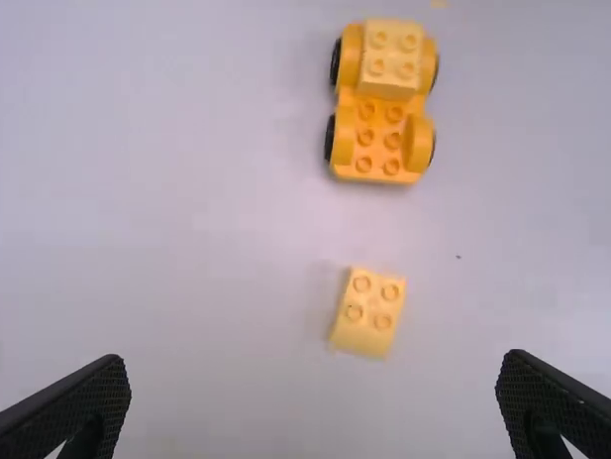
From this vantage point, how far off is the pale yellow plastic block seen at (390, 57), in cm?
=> 20.6 centimetres
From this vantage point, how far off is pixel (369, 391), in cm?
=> 22.3 centimetres
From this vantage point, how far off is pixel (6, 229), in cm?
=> 22.6 centimetres
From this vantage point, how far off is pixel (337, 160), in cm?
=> 21.5 centimetres
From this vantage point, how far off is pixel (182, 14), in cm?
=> 24.7 centimetres
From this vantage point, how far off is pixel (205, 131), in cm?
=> 23.8 centimetres
